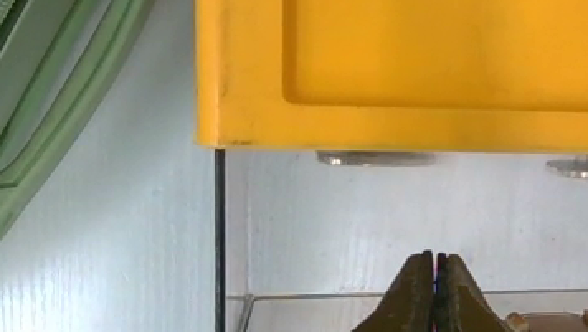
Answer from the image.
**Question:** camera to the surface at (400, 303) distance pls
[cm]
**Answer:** approximately 11.0 centimeters

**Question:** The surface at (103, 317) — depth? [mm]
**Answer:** approximately 363 millimeters

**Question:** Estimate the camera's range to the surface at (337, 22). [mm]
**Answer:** approximately 130 millimeters

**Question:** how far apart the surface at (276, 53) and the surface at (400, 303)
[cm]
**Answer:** approximately 4.9 centimeters

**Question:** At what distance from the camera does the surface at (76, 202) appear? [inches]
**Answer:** approximately 14.1 inches

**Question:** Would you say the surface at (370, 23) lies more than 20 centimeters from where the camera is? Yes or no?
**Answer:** no

